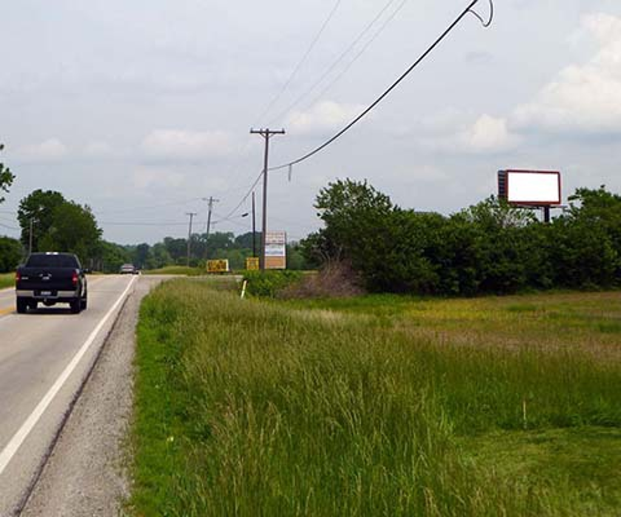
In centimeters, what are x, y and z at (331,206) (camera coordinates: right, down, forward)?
(157, -392, 6419)

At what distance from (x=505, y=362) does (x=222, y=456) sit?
22.9 feet

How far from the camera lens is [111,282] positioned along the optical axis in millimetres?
67312

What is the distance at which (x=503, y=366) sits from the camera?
12422 millimetres

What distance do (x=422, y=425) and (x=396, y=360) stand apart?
321 centimetres

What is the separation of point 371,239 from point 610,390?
36339 millimetres

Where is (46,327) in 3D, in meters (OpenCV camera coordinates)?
(-7.70, 2.02, 24.94)

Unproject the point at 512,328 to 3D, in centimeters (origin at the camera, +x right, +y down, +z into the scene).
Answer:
(598, 207, 2531)

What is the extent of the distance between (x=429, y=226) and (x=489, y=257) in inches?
160

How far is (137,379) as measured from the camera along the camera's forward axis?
1432cm

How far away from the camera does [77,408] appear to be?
11.7m

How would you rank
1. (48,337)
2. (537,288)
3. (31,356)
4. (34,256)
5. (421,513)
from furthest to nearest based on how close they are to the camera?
(537,288), (34,256), (48,337), (31,356), (421,513)

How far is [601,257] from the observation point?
55.2 meters

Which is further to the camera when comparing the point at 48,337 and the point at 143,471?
the point at 48,337

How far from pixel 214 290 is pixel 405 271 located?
12.4m

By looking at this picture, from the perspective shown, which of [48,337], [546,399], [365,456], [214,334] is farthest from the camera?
[48,337]

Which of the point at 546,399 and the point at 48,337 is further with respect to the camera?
the point at 48,337

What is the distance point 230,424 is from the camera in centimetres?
740

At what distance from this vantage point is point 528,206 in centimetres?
7044

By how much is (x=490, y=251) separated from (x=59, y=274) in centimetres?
2781

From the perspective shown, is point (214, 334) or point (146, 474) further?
point (214, 334)

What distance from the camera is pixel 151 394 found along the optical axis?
12570mm

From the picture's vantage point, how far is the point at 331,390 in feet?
29.5
